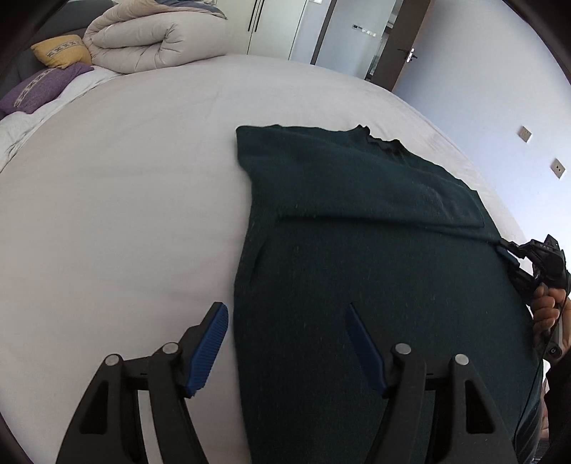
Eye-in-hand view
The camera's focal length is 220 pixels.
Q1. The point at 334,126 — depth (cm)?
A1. 35.0

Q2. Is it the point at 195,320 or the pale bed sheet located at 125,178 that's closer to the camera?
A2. point at 195,320

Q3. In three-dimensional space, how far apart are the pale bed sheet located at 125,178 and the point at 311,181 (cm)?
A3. 20.1

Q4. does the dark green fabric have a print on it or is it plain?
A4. it looks plain, just one solid dark colour.

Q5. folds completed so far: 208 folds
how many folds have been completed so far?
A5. 208 folds

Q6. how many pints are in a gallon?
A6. there are 8 pints in a gallon.

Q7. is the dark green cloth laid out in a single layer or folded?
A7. it's partly folded, with the far end doubled back over itself.

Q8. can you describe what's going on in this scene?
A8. a dark green piece of cloth is laid out on a bed with a pale sheet, and black gripper fingers reach in from the bottom. at the right edge a hand is holding another black device by the cloth. cushions, a rolled-up quilt and a doorway are in the background.

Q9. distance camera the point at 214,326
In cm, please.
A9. 9.3

